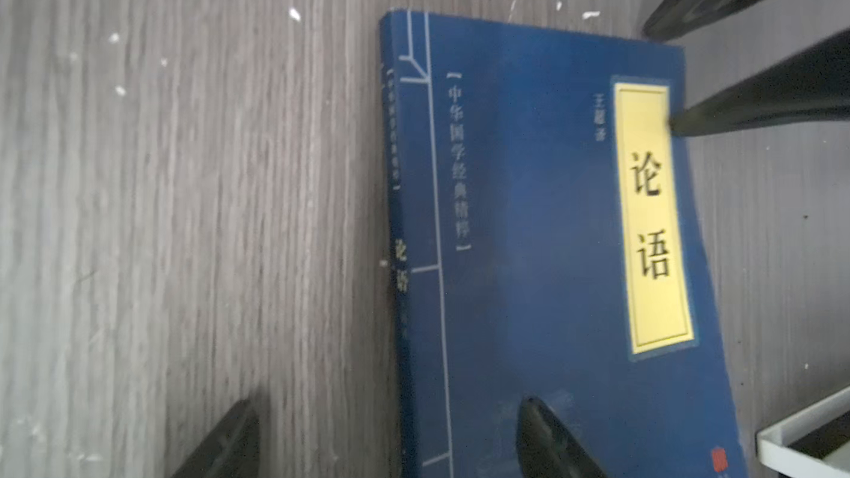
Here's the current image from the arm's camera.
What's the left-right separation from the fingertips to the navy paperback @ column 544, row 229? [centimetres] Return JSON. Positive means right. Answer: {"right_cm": 5.0}
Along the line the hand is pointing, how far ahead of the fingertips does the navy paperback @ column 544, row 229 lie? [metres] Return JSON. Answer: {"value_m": 0.045}
